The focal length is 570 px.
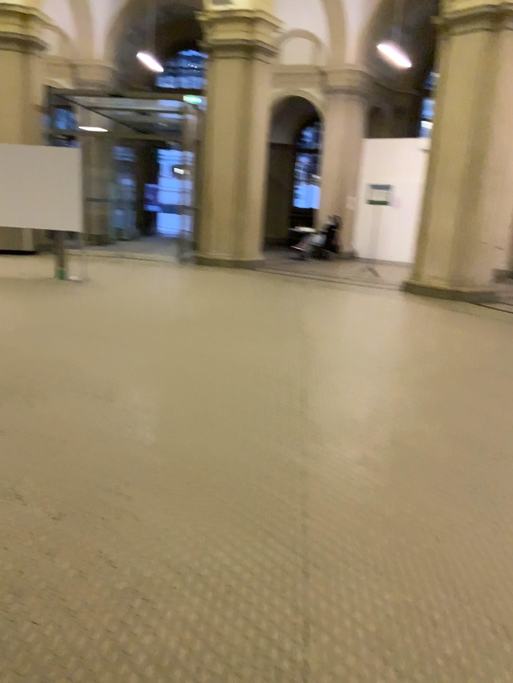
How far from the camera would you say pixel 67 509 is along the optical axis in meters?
2.45

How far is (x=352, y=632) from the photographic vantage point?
1.85 metres

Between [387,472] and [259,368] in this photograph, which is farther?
[259,368]

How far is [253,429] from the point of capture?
3.45 meters

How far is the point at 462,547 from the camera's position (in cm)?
235

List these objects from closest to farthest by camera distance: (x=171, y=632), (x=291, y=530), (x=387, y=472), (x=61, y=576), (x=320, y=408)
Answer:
(x=171, y=632)
(x=61, y=576)
(x=291, y=530)
(x=387, y=472)
(x=320, y=408)

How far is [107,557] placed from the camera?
2137 millimetres

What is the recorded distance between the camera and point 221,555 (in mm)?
2195

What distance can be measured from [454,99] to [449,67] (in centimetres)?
17

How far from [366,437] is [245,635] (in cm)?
178

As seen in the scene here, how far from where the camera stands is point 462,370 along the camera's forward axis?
491cm

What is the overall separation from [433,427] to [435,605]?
176 cm

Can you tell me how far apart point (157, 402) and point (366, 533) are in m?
1.83

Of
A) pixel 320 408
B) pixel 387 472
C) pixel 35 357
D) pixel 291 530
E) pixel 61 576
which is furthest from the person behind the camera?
pixel 35 357

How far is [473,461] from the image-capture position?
3160mm

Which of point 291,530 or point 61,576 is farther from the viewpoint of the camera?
point 291,530

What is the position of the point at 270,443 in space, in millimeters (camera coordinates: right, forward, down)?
(83, 3266, 626)

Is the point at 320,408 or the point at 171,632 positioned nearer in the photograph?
the point at 171,632

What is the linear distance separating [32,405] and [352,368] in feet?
8.35

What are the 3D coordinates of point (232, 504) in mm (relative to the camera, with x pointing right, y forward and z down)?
(-104, 2574, 772)

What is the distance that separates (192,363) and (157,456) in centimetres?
176

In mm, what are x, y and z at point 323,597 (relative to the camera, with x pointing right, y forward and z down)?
(238, 1998, 927)

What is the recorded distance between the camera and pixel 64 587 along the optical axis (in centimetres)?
197
